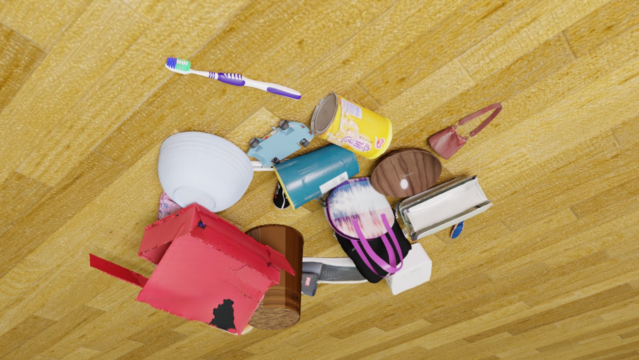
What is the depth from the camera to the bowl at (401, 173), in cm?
77.8
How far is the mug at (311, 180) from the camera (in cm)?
72.2
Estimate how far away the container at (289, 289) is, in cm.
89.8
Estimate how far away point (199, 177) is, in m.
0.676
